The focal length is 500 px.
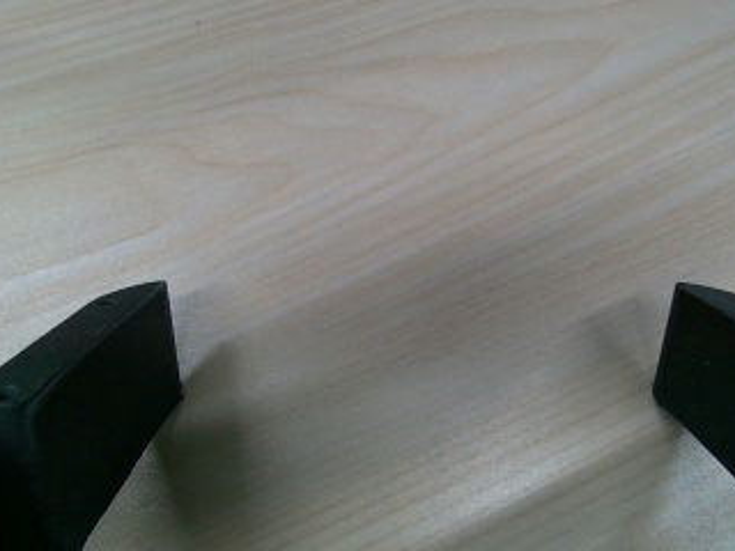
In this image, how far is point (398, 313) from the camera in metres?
0.146

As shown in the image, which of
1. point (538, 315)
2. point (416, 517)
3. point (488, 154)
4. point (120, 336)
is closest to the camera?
point (120, 336)

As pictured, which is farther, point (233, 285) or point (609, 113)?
point (609, 113)

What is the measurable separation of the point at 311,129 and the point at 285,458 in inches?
4.30

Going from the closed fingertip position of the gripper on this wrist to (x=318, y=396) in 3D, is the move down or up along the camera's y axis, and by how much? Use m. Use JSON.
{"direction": "down", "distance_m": 0.025}

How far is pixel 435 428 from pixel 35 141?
0.545 feet

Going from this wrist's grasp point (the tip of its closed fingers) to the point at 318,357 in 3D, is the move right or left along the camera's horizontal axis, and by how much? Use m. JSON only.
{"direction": "left", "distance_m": 0.024}

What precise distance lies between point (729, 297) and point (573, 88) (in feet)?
0.393

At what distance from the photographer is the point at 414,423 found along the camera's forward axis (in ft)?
0.434

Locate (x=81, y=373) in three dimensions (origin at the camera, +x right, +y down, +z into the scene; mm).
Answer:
(-40, 14, 70)

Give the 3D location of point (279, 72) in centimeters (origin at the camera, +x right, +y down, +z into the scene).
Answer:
(-3.3, -7.7, 18.8)

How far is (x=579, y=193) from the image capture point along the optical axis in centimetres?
16.4

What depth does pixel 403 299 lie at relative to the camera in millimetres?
148

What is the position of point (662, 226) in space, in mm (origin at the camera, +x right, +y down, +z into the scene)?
(94, -16, 158)

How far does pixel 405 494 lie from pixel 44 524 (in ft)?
0.272

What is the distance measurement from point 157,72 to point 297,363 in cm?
12.8

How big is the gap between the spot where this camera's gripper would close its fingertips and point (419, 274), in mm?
39

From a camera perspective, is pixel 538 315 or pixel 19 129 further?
pixel 19 129

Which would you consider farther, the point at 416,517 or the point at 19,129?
the point at 19,129

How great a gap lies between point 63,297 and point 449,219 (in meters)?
0.120

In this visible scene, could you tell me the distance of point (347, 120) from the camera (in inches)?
7.00

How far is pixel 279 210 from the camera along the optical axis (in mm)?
161

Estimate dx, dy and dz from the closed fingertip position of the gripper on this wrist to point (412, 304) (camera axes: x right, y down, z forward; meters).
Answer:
(0.003, 0.001, 0.033)

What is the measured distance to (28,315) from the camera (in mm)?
146

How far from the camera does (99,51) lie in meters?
0.194

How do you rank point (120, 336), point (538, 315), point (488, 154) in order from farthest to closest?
point (488, 154) → point (538, 315) → point (120, 336)

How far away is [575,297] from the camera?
0.147m
